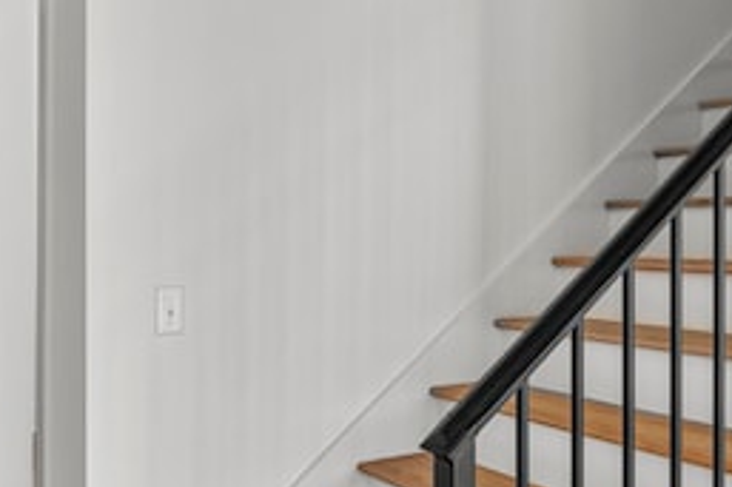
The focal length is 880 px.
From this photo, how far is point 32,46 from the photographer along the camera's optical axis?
9.29 feet

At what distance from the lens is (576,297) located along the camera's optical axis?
3.98ft

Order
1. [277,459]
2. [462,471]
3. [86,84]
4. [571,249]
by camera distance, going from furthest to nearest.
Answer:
1. [571,249]
2. [277,459]
3. [86,84]
4. [462,471]

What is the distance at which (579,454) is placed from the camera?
1.23m

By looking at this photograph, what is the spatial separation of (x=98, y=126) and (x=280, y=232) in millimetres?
526

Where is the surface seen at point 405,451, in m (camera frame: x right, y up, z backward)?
(0.09, -0.56, -2.43)

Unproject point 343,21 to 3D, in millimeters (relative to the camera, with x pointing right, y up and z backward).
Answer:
(-68, 567, -2260)

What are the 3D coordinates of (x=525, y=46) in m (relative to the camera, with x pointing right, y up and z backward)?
(0.45, 0.58, -2.68)

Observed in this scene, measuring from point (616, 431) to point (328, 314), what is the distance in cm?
71

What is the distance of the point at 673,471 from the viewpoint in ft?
4.38

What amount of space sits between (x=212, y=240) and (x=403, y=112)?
0.67 meters

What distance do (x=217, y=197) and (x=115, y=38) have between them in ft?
1.42

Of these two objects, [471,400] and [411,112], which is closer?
[471,400]

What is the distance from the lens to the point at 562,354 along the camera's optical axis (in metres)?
2.38

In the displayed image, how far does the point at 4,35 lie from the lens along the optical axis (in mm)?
2788

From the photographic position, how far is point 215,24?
6.66 feet

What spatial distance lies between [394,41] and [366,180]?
0.38 metres

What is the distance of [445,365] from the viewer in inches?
98.3

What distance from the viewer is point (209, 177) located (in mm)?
2034

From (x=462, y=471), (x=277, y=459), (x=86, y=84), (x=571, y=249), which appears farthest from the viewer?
(x=571, y=249)

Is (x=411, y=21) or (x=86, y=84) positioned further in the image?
(x=411, y=21)

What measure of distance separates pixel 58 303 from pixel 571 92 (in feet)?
5.47

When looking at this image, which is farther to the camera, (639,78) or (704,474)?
(639,78)
